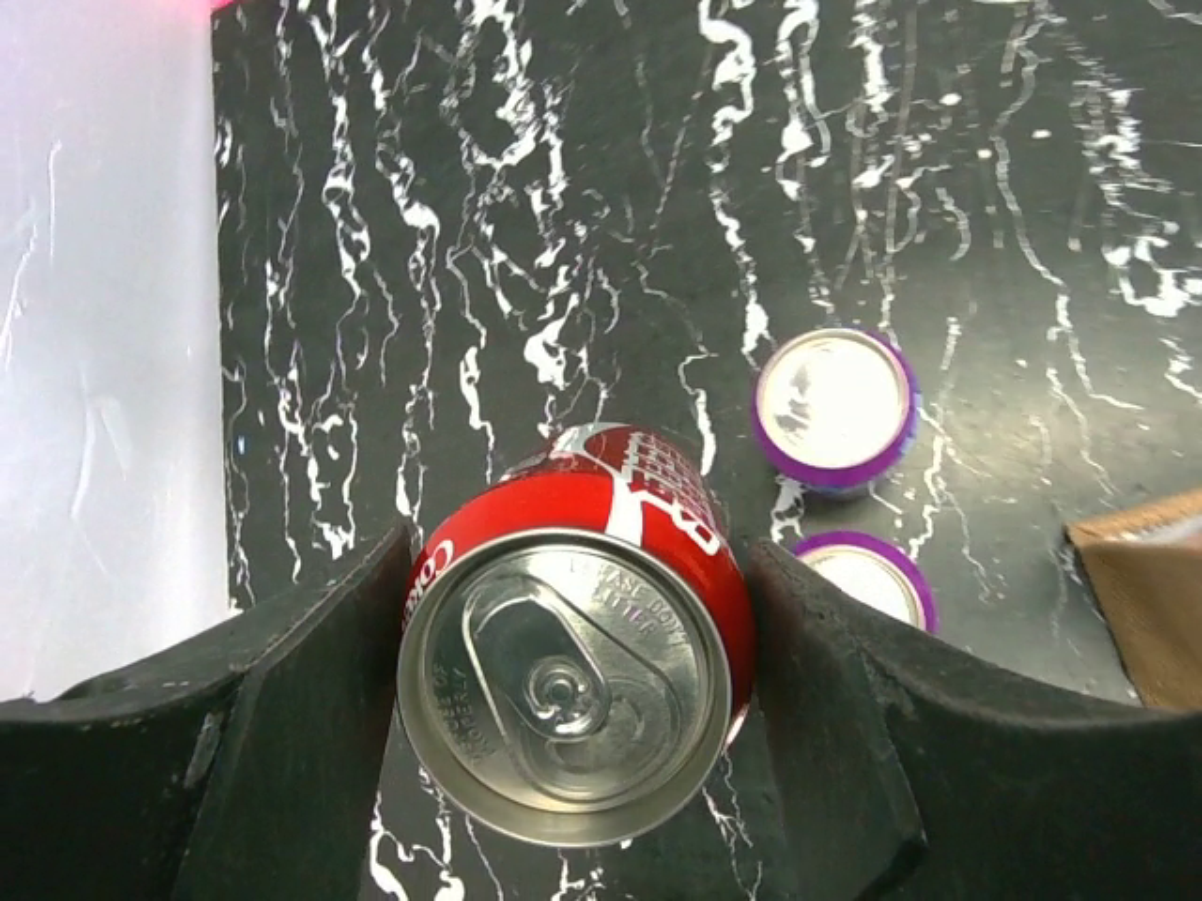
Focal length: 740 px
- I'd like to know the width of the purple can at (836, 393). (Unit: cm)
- 6.2 centimetres.
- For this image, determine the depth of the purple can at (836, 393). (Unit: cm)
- 27.7 centimetres.
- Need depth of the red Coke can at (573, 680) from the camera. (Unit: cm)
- 11.6 centimetres.
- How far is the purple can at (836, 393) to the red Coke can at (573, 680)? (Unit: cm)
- 19.7 centimetres.
